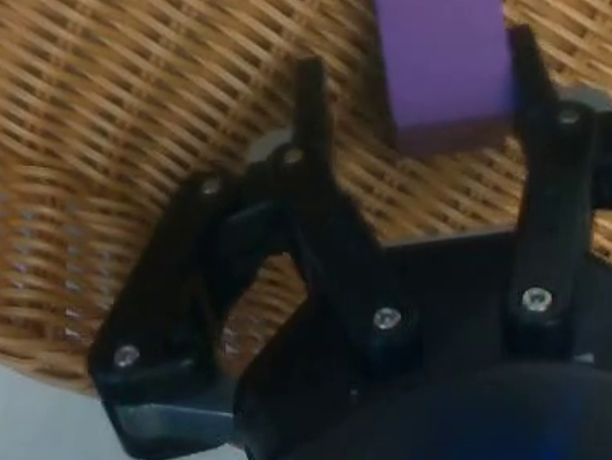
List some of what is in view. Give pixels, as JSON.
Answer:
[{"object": "purple block", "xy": [442, 46]}]

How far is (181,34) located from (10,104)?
5.2 centimetres

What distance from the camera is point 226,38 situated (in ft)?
0.883

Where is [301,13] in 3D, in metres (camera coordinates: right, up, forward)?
(-0.001, 0.058, 0.267)

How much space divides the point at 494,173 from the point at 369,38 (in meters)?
0.060

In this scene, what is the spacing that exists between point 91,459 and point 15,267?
0.124 m

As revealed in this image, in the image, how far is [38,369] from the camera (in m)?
0.256

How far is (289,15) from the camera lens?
26.9 centimetres

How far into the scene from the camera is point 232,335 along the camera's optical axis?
31.7 cm

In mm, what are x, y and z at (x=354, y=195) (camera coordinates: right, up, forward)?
(15, 10, 300)

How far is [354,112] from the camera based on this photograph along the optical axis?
285 millimetres

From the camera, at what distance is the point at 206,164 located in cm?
28.9

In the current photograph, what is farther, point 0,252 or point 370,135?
point 370,135

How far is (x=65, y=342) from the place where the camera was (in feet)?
0.849

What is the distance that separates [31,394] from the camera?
342 millimetres

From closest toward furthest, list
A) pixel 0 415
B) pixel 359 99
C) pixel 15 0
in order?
pixel 15 0
pixel 359 99
pixel 0 415

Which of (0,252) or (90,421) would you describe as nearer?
(0,252)

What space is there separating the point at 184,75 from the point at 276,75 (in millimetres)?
26
